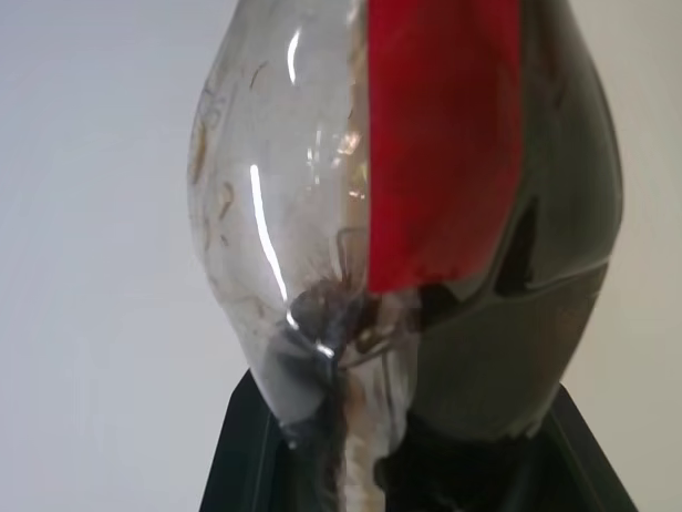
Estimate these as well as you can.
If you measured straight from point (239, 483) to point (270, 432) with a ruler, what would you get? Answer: Around 0.8 cm
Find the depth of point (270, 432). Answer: Around 6.6 cm
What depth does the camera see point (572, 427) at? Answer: Around 7.0 cm
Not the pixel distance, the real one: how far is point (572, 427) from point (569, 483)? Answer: Around 0.9 cm
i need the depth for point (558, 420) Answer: Around 7.0 cm
